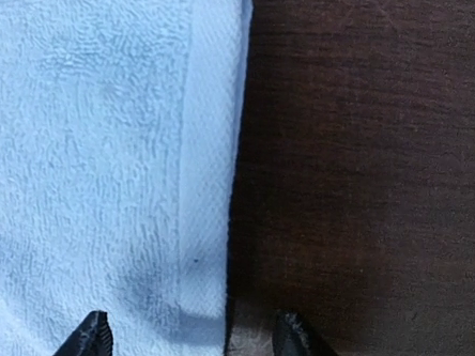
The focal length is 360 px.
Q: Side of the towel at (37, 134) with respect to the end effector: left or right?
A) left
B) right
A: A
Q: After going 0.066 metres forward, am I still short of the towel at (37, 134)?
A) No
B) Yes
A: A
